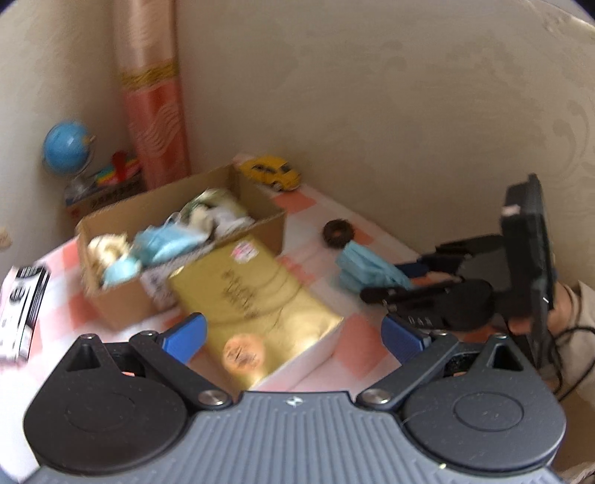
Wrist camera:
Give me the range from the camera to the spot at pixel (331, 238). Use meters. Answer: 0.343 meters
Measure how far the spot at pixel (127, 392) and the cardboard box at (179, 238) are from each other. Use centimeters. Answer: 20.9 centimeters
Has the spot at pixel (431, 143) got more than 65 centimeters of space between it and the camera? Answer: no
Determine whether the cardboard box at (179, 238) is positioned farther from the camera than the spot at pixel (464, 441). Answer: yes
